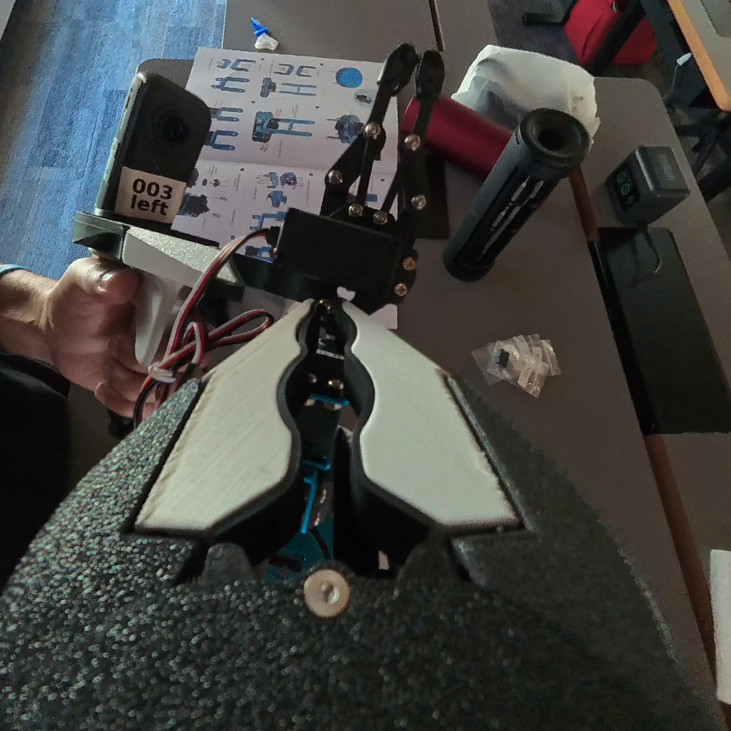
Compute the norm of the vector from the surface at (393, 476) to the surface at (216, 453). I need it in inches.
1.3

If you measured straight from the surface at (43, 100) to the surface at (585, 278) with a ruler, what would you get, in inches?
96.9

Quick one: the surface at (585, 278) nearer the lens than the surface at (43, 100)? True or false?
True.

